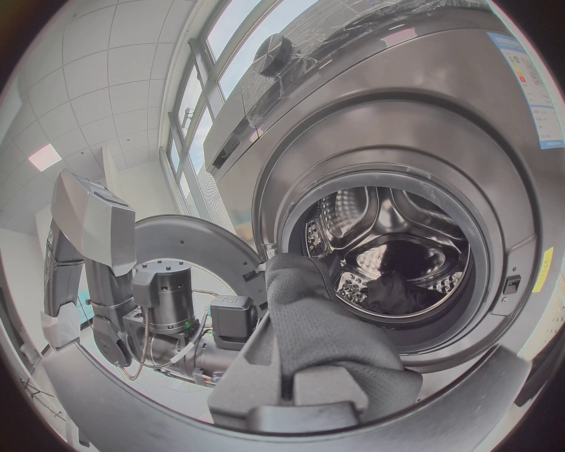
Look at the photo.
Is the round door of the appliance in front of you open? Yes, it's open.
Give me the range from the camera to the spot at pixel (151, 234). about 237 millimeters
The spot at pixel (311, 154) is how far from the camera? about 173 millimeters
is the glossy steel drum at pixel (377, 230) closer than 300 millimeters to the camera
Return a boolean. false
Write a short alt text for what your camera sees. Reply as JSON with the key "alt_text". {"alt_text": "Fisheye view of a robot gripper holding dark grey fabric at the open door of a grey front-loading washing machine"}
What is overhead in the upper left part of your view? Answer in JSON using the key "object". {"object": "tiled ceiling"}
